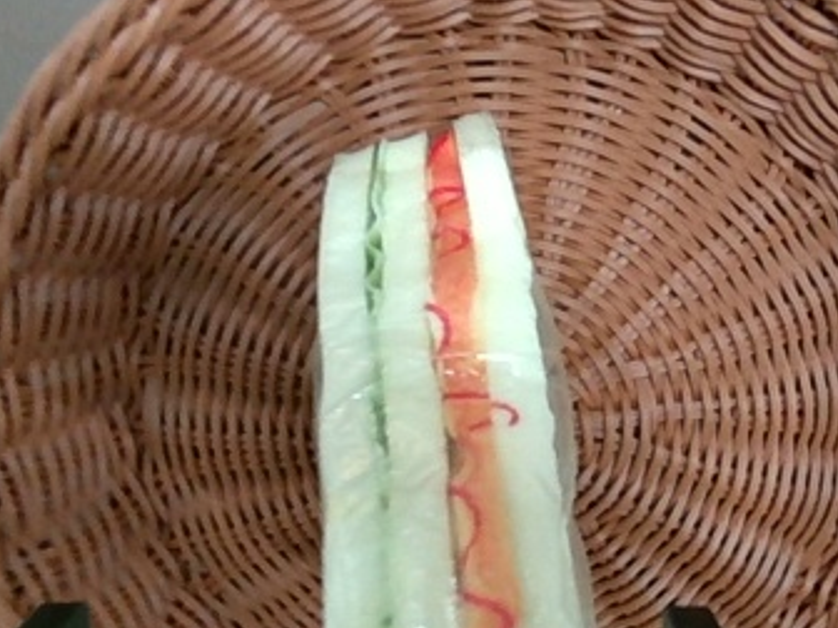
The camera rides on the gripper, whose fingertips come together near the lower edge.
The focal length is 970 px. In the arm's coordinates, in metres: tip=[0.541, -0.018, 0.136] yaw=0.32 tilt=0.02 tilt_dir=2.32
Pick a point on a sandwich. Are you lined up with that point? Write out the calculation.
Sandwich: at (442, 472)
Going straight down, the gripper lands at: (391, 578)
Error right in the image ≈ 0.010 m
Error up in the image ≈ 0.017 m
Image right, in the arm's axes = (cos(yaw), sin(yaw)) = (cos(0.32), sin(0.32)) = (0.949, 0.315)
Image up, in the arm's axes = (-sin(yaw), cos(yaw)) = (-0.315, 0.949)
Move = error right × image right + error up × image up = 0.010 × (0.949, 0.315) + 0.017 × (-0.315, 0.949) = (0.004, 0.019) m
Target = tip + move = (0.541, -0.018) + (0.004, 0.019) = (0.545, 0.001) m
Distance to move = √(0.004² + 0.019²) = 0.019 m
Lined up (within 0.02 m)? 0.019 < 0.02, so yes
